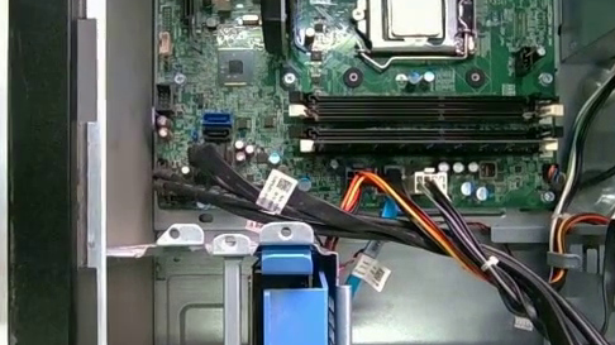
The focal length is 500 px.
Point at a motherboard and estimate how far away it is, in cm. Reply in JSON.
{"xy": [332, 47], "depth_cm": 30.3}
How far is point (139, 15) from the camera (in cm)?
26.9
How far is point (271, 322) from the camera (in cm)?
16.0
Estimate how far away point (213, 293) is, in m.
0.315
